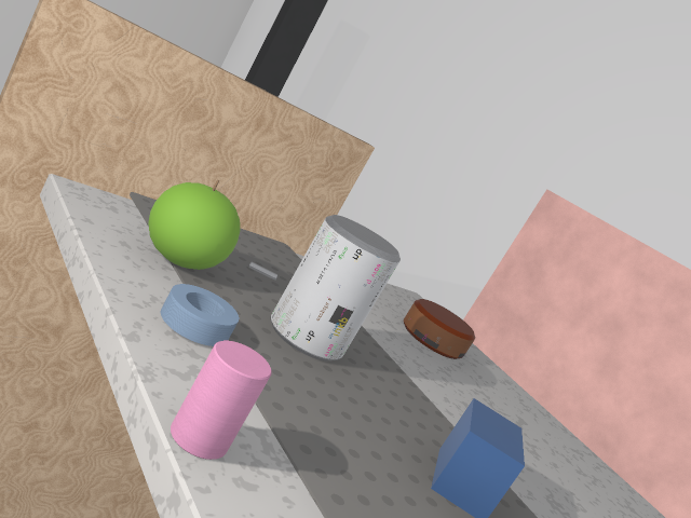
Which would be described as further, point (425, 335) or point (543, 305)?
point (543, 305)

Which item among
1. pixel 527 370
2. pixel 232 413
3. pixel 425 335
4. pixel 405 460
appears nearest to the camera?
pixel 232 413

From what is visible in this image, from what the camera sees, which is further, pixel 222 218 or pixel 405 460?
pixel 222 218

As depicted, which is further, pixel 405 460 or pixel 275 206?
pixel 275 206

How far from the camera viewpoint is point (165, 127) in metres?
0.963

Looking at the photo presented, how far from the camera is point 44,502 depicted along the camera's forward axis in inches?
46.73

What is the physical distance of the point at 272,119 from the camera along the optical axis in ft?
3.420

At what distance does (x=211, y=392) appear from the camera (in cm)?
35.5

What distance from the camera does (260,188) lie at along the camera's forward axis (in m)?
1.093

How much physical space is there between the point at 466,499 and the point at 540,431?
0.924 feet

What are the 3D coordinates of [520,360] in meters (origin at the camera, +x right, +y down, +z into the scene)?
(0.267, 0.155, 1.004)

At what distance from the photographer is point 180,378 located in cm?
42.9

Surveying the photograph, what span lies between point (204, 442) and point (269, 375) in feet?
0.166

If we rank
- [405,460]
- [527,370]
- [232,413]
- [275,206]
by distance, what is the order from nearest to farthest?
[232,413] → [405,460] → [527,370] → [275,206]

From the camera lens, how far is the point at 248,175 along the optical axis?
1070 millimetres

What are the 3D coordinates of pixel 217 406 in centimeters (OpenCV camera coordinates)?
(-6.9, 7.9, 35.5)

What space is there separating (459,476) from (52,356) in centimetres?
80.6

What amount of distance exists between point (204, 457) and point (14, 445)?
89.4 cm

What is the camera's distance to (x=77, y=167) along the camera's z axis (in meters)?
0.928

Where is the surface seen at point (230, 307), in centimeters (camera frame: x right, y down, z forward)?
(-9.0, 3.8, 51.9)

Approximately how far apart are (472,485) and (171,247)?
0.307 meters

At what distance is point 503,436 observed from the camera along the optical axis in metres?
0.477

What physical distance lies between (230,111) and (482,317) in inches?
20.27
